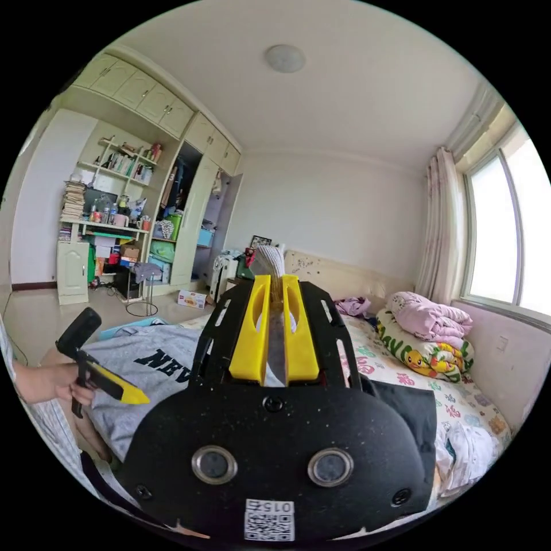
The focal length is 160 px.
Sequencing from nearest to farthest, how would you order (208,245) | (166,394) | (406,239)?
1. (166,394)
2. (406,239)
3. (208,245)

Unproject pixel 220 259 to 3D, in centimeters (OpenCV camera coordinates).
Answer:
(-78.1, -30.5, 222.5)

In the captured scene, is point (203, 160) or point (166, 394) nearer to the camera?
point (166, 394)

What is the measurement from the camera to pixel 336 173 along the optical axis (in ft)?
7.354

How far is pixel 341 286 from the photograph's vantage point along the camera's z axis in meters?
2.240

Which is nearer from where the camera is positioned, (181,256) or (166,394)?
(166,394)

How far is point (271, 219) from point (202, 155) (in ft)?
5.128

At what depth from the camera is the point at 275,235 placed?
8.427 ft

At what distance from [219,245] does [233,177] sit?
137.1 cm

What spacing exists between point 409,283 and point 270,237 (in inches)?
91.09

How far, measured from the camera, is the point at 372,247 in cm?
214.9

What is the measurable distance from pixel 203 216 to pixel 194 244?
50.5 centimetres

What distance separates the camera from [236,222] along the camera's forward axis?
2.754 metres

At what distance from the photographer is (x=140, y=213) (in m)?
1.721

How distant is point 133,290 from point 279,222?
2.379 m

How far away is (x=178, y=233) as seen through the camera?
216.7 centimetres

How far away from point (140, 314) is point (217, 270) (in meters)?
1.224

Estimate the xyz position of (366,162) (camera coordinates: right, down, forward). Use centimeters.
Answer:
(154.0, -200.1, 206.8)

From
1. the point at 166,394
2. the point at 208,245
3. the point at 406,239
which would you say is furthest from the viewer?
the point at 208,245

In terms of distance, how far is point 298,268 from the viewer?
242.1cm

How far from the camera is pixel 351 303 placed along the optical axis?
1903 millimetres

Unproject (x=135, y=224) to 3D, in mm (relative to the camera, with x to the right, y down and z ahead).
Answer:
(-1868, -760, 1614)

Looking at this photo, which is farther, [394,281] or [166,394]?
[394,281]
